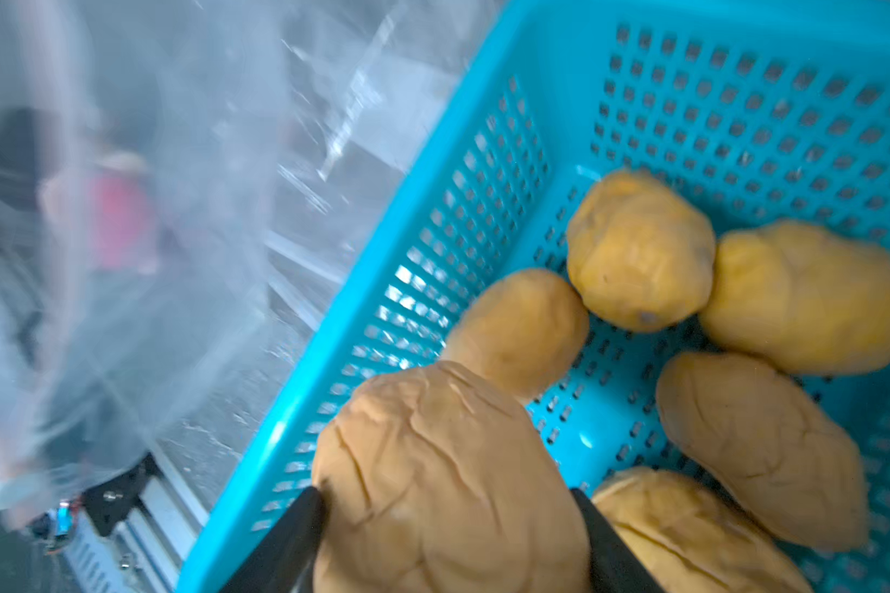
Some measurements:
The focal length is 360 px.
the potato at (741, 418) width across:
48 millimetres
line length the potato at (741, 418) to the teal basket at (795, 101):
123 millimetres
